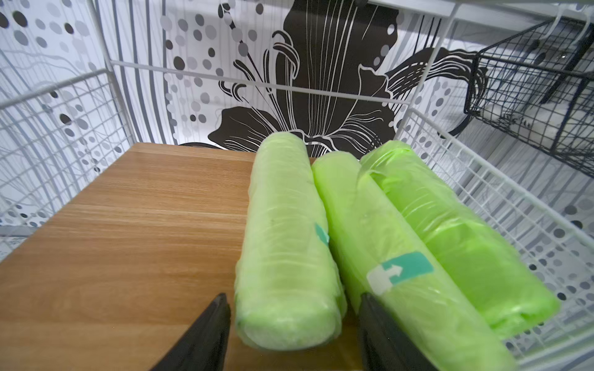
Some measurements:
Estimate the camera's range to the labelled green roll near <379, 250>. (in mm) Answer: 96 mm
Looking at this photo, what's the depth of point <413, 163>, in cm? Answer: 16.2 cm
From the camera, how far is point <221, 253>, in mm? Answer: 142 mm
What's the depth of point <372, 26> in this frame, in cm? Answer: 27.8 cm
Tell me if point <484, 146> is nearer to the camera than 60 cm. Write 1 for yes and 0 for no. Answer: 1
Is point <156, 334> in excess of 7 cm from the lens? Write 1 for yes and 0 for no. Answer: 1
